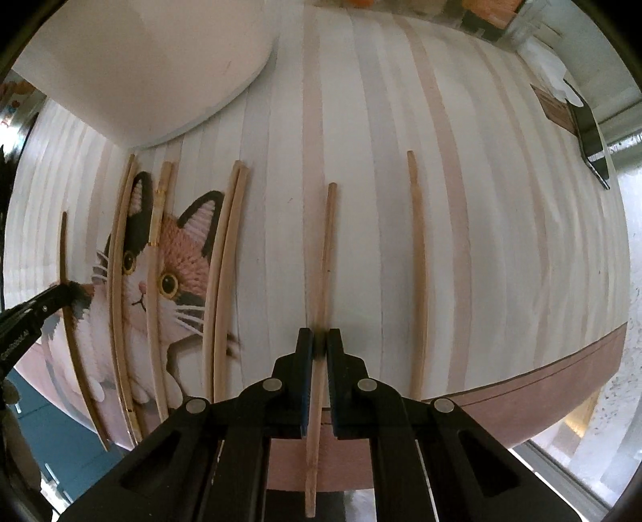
Say the depth of the pale wooden chopstick at column 326, row 257. 12.8 cm
Report the depth value at pixel column 279, row 187. 12.8 cm
Is the distance from the camera to pixel column 293, row 394 smaller than the distance from the camera to pixel column 423, row 213? True or false? true
Let me know the depth of pixel column 344, row 87. 12.7 cm
Estimate the camera's range to pixel column 512, row 272. 12.6 cm
Tell me how far into the scene pixel column 447, row 140 sits, measured from the camera. 12.6 cm
